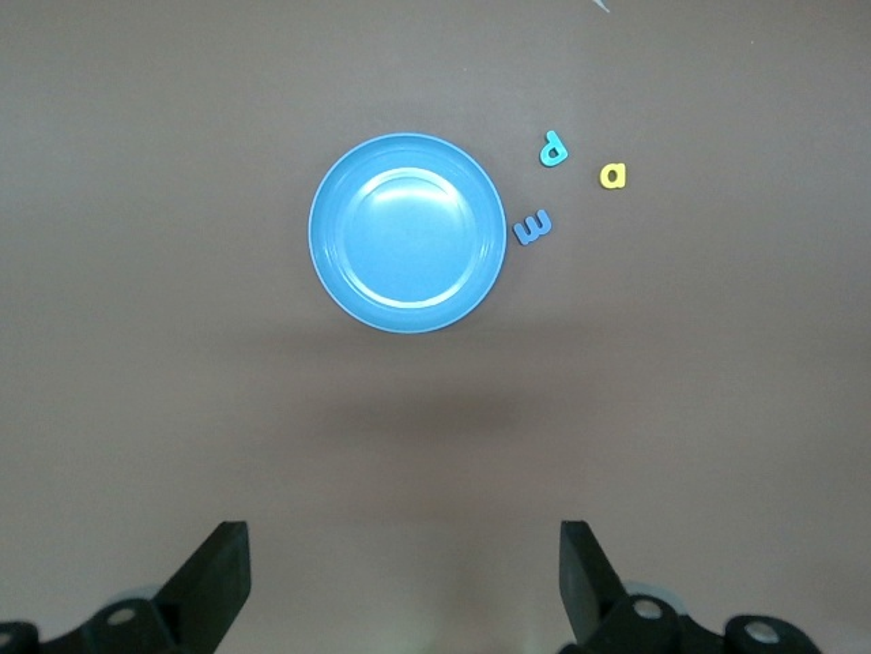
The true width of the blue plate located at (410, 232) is 20.0 centimeters.
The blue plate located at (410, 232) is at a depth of 54.6 centimeters.
